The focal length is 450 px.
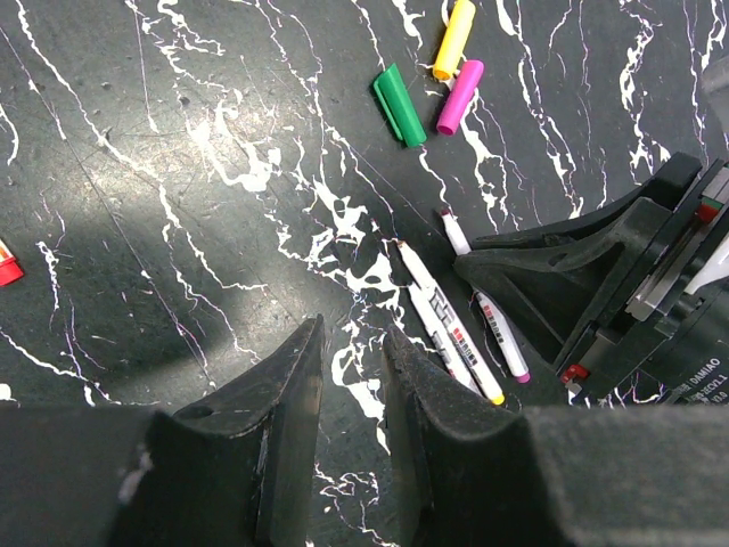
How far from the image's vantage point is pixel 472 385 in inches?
10.82

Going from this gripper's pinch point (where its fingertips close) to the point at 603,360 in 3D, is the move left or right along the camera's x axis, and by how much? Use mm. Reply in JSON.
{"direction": "right", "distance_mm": 105}

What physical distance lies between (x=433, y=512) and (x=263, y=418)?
1.15 inches

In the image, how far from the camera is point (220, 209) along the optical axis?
0.20m

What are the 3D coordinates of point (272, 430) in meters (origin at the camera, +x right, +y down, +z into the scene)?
(-0.013, 0.023, 0.068)

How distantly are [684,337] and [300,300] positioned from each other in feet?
0.53

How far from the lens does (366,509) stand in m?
0.26

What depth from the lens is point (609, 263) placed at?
0.566 feet

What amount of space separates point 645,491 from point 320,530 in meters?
0.25

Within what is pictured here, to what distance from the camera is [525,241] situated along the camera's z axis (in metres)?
0.23

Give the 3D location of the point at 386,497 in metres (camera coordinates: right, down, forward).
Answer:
(0.018, 0.131, 0.264)

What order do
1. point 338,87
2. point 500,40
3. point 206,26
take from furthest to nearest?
point 500,40 → point 338,87 → point 206,26

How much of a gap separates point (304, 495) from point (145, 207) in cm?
13.9

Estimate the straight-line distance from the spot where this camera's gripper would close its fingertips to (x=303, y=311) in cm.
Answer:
8.1

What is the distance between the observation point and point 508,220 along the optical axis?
0.929ft

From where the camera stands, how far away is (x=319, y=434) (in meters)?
0.24

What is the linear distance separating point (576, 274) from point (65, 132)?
0.700 ft

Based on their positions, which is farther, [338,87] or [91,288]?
[338,87]

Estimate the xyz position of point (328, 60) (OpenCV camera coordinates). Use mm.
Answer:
(-14, -105, 218)

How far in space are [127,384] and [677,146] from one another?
426mm

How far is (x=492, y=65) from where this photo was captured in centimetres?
26.4

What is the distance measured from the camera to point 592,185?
317mm

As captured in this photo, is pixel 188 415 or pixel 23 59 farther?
pixel 23 59

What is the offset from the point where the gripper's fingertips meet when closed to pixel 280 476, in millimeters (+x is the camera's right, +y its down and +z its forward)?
(-11, 14, -76)

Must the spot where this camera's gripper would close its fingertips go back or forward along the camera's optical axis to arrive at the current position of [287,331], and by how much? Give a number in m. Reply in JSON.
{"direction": "forward", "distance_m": 0.074}

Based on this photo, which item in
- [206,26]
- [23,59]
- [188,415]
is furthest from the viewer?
[206,26]

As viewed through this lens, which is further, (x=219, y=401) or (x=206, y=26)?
(x=206, y=26)
